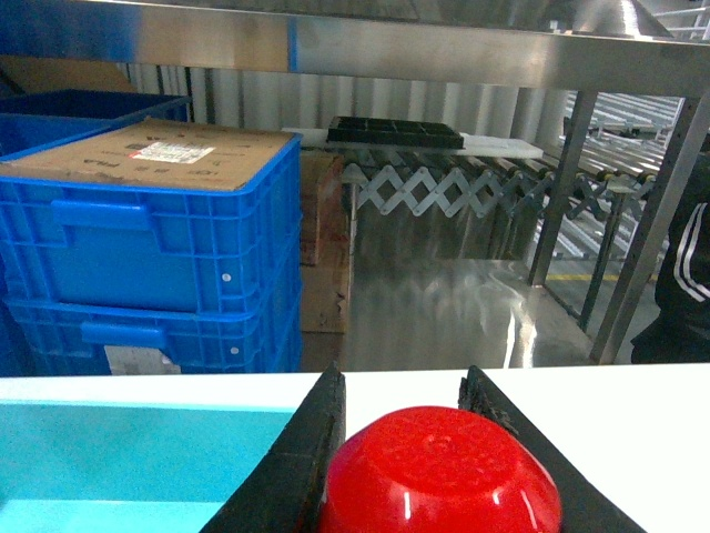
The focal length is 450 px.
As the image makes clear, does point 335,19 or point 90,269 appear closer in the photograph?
point 90,269

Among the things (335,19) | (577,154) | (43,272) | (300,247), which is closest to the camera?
(43,272)

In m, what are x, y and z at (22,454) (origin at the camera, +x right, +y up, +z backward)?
(-0.268, -0.140, -0.352)

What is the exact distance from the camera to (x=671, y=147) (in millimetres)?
866

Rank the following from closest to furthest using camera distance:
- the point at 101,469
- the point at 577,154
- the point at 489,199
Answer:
1. the point at 101,469
2. the point at 577,154
3. the point at 489,199

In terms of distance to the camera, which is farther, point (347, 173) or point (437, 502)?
point (347, 173)

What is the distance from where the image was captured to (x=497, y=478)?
0.220 ft

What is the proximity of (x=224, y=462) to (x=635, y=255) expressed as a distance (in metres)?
0.93

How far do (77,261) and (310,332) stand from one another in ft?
1.98

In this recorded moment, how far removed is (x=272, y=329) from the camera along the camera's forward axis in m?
0.69

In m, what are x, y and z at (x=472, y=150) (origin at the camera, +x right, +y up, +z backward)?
(0.386, 0.443, -1.546)

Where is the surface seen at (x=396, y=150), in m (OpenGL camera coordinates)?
(0.119, 0.427, -1.492)

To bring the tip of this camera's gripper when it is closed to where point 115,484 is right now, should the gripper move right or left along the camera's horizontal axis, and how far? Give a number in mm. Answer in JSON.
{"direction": "left", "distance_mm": 211}

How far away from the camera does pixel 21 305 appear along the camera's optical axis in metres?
0.55

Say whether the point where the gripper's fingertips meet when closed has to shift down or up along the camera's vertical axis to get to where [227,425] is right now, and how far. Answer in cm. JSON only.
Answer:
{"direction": "down", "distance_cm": 9.2}

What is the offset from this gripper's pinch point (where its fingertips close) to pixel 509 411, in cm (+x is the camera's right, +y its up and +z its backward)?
(1.8, -0.1, 2.2)

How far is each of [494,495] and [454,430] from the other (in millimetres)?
11

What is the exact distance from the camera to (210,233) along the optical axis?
1.651 feet

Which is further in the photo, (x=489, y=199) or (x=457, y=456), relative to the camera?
(x=489, y=199)

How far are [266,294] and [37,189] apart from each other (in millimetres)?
289

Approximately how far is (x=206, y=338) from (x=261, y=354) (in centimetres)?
9.3

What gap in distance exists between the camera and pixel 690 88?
779mm

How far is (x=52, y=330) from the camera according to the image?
0.57m

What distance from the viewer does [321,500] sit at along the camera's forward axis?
78mm

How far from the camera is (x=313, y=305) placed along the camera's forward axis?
103.3cm

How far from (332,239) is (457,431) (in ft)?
3.42

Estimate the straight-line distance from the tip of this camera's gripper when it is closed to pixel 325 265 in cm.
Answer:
90.9
